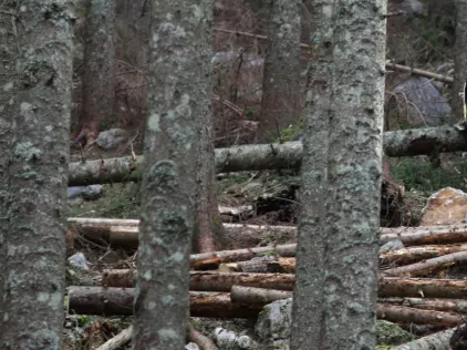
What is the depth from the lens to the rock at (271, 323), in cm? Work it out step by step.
Edges: (273, 301), (273, 342)
True size across the view ≈ 26.3 cm
Apparent size = 342 − 301 = 41 px
Focal length ≈ 2400 px
Distance = focal length × true size / apparent size = 2400 × 26.3 / 41 = 1539.5 cm
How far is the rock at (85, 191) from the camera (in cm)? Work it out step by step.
Edges: (66, 194), (103, 191)
True size across the view ≈ 36.0 cm
Apparent size = √((103 − 66)² + (194 − 191)²) = 37 px
Distance = focal length × true size / apparent size = 2400 × 36.0 / 37 = 2335.1 cm
